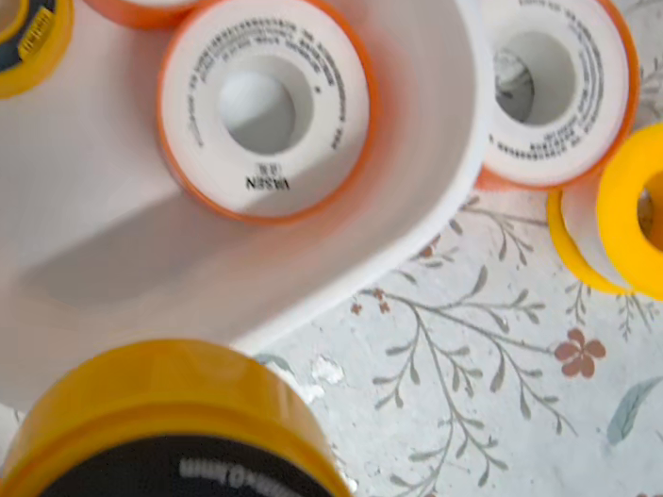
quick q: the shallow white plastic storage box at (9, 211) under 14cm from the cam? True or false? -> False.
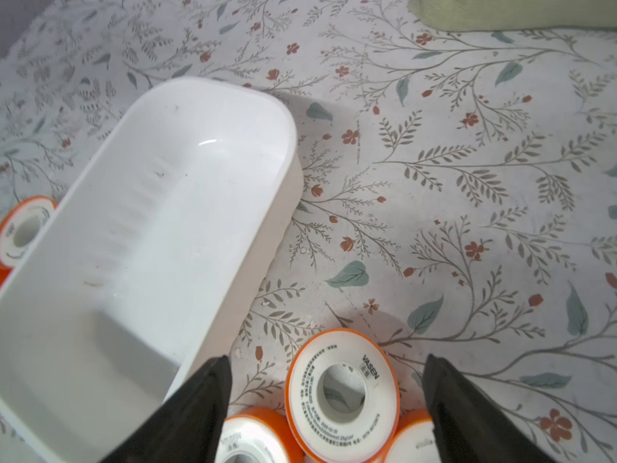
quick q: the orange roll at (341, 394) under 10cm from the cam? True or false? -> False.
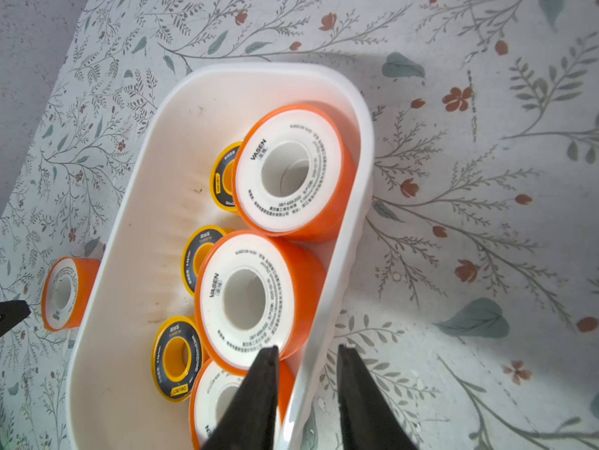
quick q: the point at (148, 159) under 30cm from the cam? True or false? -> True.
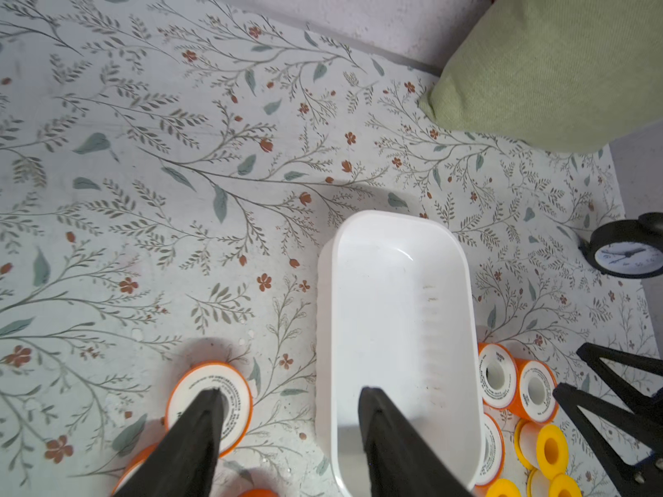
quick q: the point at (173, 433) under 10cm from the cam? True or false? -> True.
